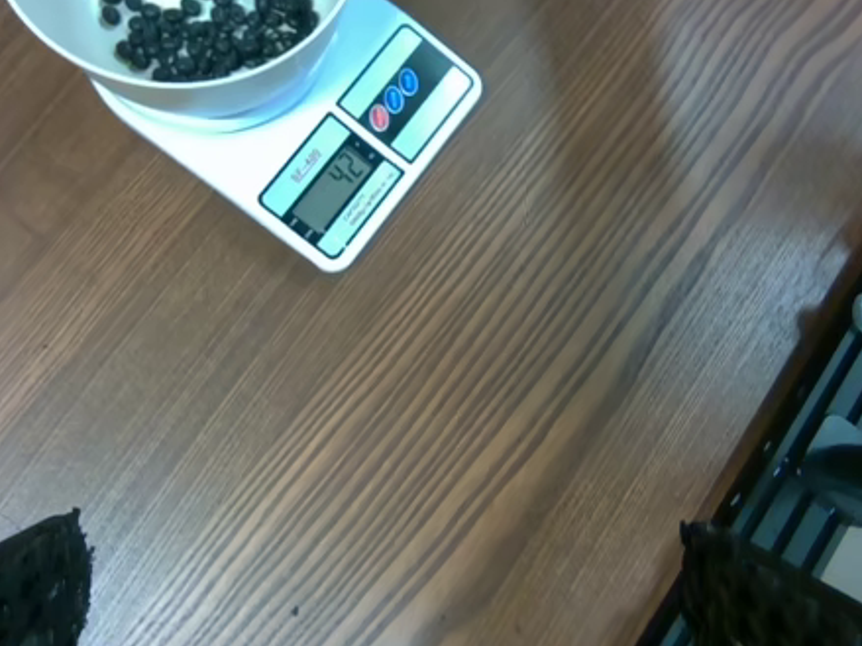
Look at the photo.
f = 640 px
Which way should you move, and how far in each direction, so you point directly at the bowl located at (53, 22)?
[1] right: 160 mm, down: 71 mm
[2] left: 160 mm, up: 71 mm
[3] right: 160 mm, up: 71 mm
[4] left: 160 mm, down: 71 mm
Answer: 2
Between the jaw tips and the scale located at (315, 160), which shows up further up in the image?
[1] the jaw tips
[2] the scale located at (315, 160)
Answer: 2
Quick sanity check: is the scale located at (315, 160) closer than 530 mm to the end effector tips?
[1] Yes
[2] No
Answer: 1
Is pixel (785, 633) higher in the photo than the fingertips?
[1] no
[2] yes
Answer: 1
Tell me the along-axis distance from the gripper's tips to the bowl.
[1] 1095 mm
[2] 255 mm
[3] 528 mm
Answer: 2
